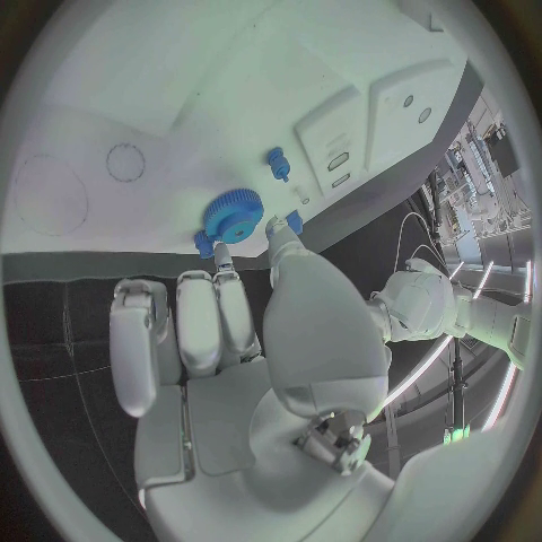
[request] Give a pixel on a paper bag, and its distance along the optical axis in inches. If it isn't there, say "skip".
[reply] skip
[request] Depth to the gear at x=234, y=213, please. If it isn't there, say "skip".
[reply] 5 in
